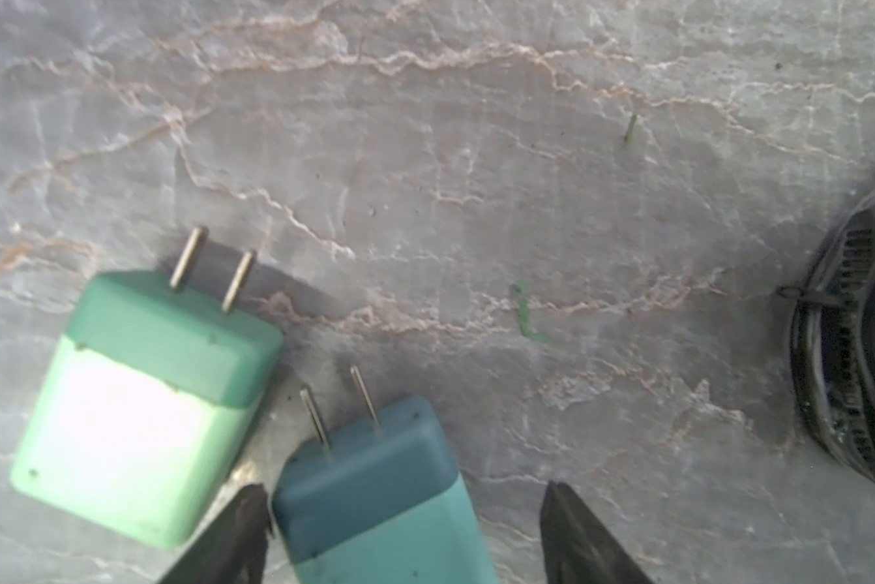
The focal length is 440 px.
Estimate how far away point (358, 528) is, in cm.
9.4
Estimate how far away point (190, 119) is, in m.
0.120
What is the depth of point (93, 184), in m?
0.117
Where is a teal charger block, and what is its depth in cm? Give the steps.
Location: (383, 534)
Edges: (288, 558), (464, 481)
Size in pixels = √((464 − 288)² + (558 − 481)²) = 192 px
True size ≈ 4.0 cm
Distance = focal length × true size / size in pixels = 440 × 4.0 / 192 = 9.2 cm
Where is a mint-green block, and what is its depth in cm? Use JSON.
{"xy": [139, 406], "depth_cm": 9.2}
